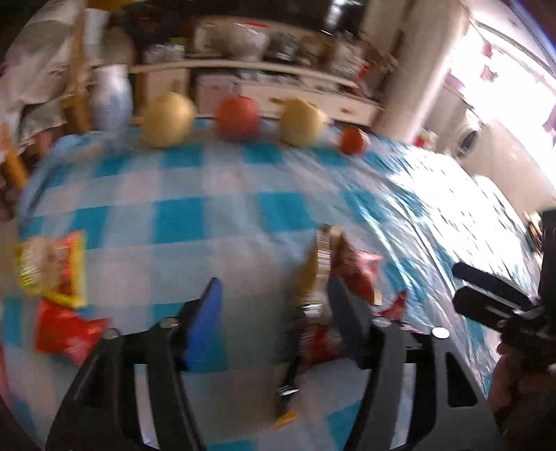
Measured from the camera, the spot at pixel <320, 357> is 5 inches away.
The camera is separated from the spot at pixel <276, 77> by 43 inches.
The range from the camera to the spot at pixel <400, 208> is 11 inches.
